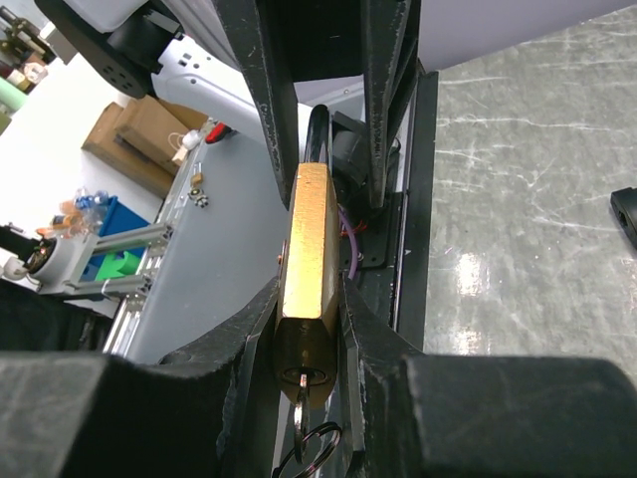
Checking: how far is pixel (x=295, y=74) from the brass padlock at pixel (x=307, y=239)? approximately 13.0 centimeters
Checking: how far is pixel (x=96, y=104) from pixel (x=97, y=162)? approximately 35.9 centimeters
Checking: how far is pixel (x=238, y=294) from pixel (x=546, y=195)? approximately 44.6 centimeters
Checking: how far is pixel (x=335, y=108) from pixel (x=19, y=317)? approximately 79.4 centimeters
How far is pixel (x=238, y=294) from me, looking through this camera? approximately 61.5 centimeters
